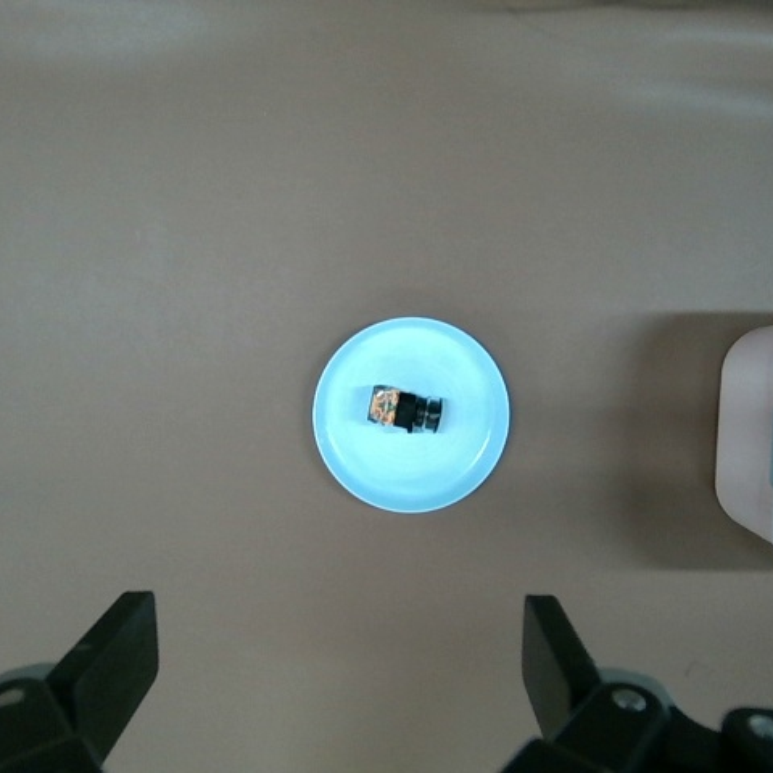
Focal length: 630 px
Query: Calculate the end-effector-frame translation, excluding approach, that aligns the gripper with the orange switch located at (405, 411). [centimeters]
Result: right: 3.4; up: 0.9
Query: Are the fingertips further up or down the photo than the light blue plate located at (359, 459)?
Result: down
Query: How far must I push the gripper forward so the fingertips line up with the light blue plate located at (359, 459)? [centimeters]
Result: 44.1
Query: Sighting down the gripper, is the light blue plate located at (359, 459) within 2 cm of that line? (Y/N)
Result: N
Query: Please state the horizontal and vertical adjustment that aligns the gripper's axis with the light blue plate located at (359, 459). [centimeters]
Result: left: 0.9; down: 4.1
